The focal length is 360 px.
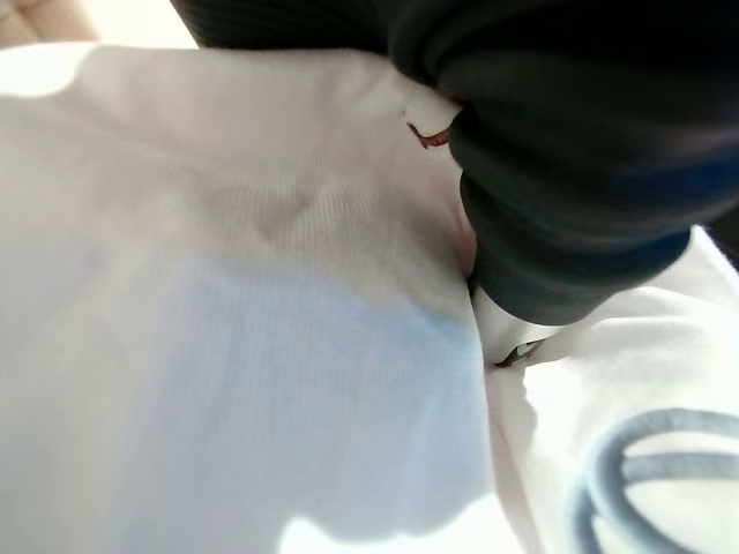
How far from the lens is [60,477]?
3.36 inches

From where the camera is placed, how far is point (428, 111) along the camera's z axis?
67 mm

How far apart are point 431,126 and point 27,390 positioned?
118mm

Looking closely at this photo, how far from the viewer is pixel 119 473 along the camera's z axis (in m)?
0.083

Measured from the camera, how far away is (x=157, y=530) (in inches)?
3.16

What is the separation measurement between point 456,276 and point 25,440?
113 millimetres

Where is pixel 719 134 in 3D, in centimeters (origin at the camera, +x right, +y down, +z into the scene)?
(4.0, -2.0, 4.2)

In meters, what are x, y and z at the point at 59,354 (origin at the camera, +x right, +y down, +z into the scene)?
(-0.083, 0.014, 0.092)

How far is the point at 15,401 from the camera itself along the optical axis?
9.0 cm

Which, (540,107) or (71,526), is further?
(71,526)

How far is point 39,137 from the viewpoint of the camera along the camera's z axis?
96 millimetres

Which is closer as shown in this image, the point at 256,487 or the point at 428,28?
the point at 428,28

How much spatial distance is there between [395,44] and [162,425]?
0.304 feet

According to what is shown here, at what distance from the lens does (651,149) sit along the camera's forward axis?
0.044 m

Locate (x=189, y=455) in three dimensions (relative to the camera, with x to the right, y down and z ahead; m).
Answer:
(-0.045, 0.036, 0.083)

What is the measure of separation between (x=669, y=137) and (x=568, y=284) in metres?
0.028

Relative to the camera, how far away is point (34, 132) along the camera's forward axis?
96 mm

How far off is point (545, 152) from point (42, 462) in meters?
0.128

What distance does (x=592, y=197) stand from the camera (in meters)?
0.051

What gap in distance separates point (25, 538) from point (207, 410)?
57 millimetres

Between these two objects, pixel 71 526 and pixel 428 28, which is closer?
pixel 428 28
